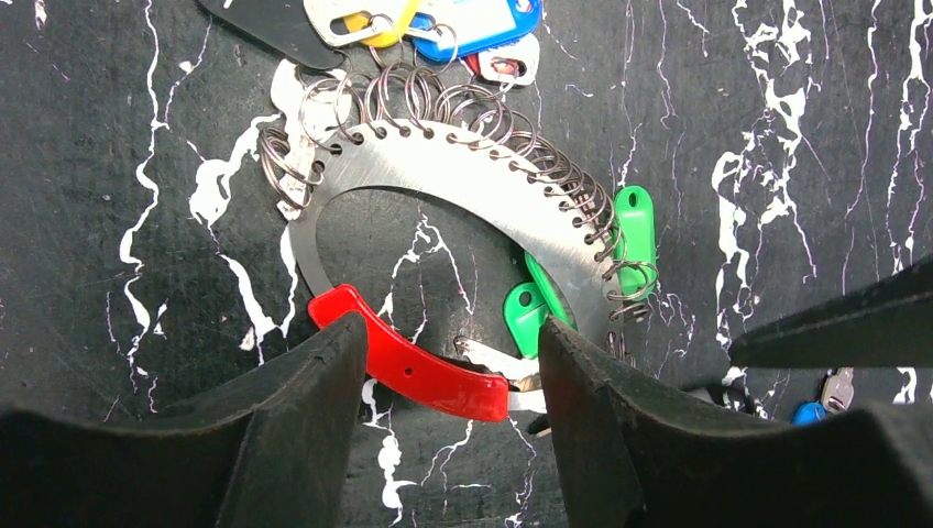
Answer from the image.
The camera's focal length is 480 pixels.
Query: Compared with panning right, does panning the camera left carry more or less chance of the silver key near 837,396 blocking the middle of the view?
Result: Less.
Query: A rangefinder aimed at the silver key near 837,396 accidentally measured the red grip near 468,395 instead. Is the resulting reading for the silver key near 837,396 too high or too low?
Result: Too low.
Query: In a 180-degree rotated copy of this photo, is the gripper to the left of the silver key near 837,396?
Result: No.
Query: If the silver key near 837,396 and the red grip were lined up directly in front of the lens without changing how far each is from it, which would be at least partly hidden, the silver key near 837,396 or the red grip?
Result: The silver key.
